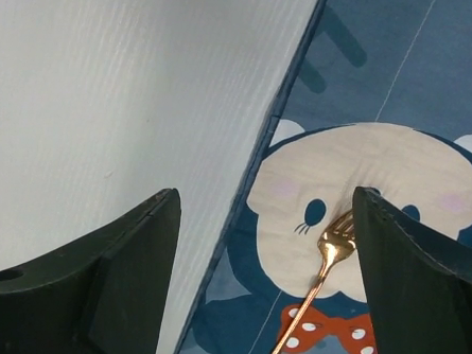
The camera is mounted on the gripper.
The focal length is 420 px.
(1) Along the gripper's forward direction, how far do the fingertips have left to the gold fork, in cm?
Solution: 3.5 cm
(2) Do you need to move left to be aligned with the gold fork?
Solution: No
